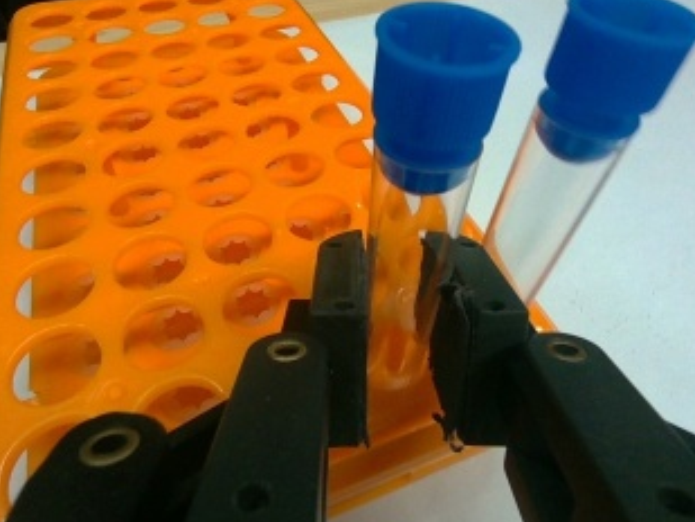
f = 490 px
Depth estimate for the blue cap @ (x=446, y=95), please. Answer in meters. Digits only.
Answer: 0.046
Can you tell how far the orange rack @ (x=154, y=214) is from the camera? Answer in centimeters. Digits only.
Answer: 13.9
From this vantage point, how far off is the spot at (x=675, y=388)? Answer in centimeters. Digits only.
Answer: 15.4
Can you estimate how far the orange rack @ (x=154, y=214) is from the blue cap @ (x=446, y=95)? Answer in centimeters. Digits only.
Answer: 11.4
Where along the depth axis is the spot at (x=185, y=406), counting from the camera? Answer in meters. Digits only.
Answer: 0.098
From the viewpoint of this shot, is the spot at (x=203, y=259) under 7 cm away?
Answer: no
